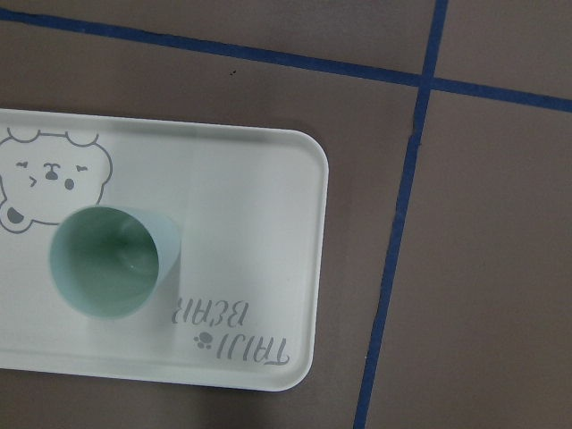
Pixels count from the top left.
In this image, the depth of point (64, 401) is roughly 369 millimeters.
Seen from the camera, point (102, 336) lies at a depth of 363 millimeters.
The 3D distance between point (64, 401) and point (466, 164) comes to 410 millimeters.
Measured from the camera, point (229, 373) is 363 millimeters away.
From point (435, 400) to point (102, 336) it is 300 millimeters.
